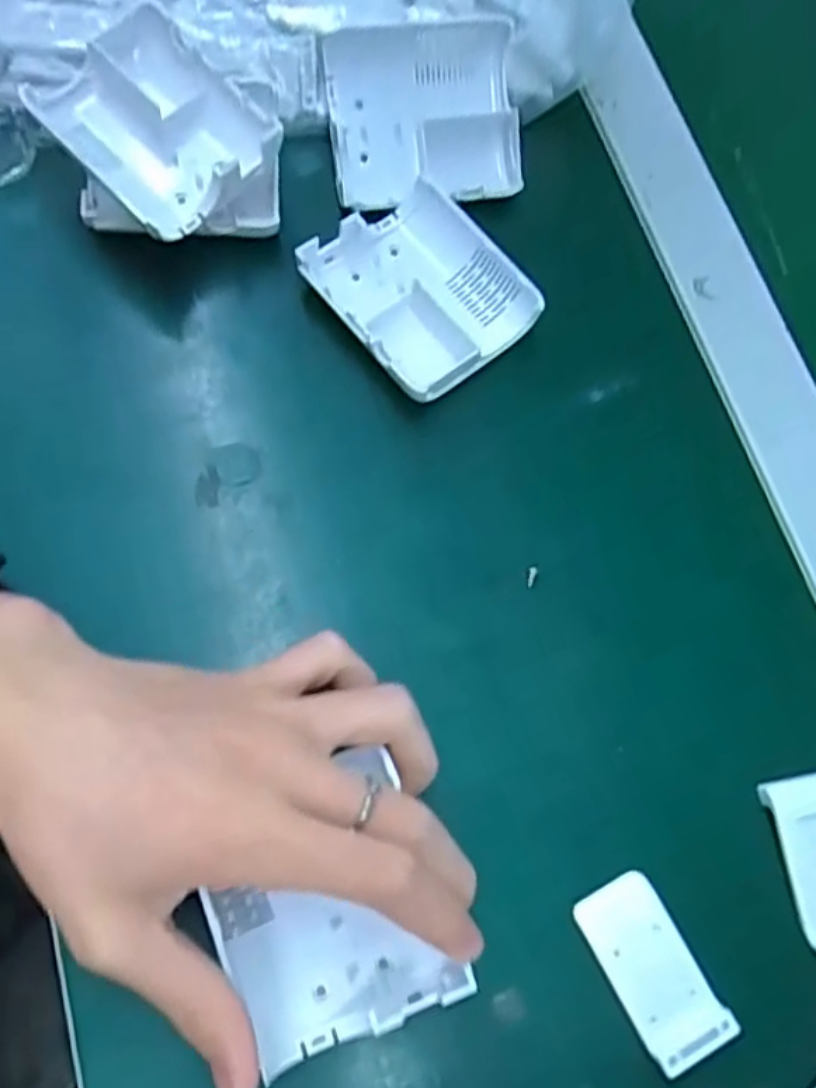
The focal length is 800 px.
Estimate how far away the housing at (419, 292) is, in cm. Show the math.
Edge pixels: (348, 215), (484, 367)
Actual span ~ 8.3 cm
Span in the image = sqrt((484 - 348)**2 + (367 - 215)**2) = 204 px
Depth = focal length * actual span / span in the image = 800 * 8.3 / 204 = 32.5 cm
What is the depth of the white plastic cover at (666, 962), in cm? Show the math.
Edge pixels: (600, 888), (706, 1058)
Actual span ~ 6.5 cm
Span in the image = sqrt((706 - 600)**2 + (1058 - 888)**2) = 200 px
Depth = focal length * actual span / span in the image = 800 * 6.5 / 200 = 26.0 cm
